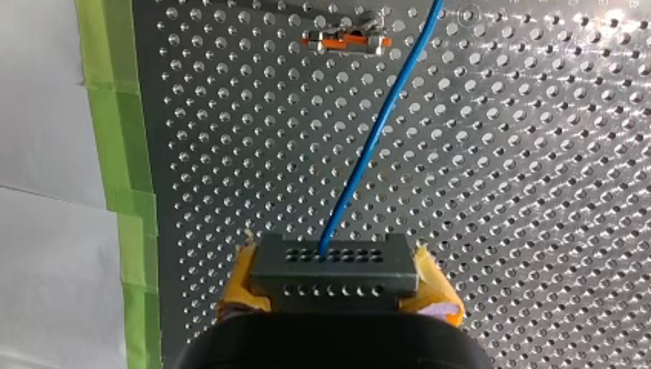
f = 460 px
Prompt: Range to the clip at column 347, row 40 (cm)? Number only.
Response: 20.6

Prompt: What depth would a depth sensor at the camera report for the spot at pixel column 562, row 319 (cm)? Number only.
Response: 42.5

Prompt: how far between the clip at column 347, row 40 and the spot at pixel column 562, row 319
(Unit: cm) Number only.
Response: 35.1

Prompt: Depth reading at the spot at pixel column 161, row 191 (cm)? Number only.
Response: 43.6

